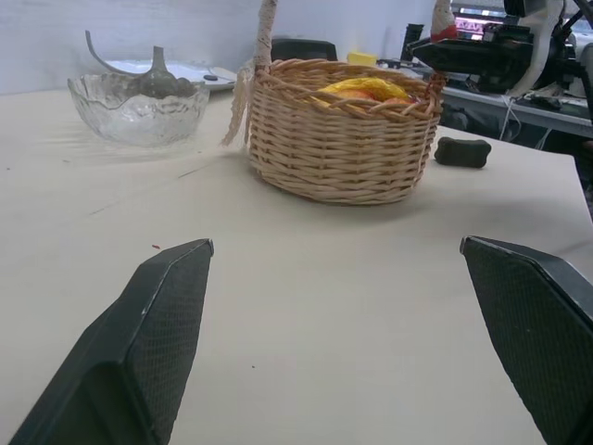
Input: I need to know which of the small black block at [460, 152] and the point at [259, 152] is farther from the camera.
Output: the small black block at [460, 152]
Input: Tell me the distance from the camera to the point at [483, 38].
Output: approximately 32.3 cm
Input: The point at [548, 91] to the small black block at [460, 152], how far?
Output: approximately 17.4 cm
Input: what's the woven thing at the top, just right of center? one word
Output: basket
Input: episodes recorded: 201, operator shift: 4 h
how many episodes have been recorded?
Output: 201 episodes have been recorded.
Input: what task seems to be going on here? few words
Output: tabletop pick and place, probably
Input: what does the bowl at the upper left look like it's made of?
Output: clear glass or plastic
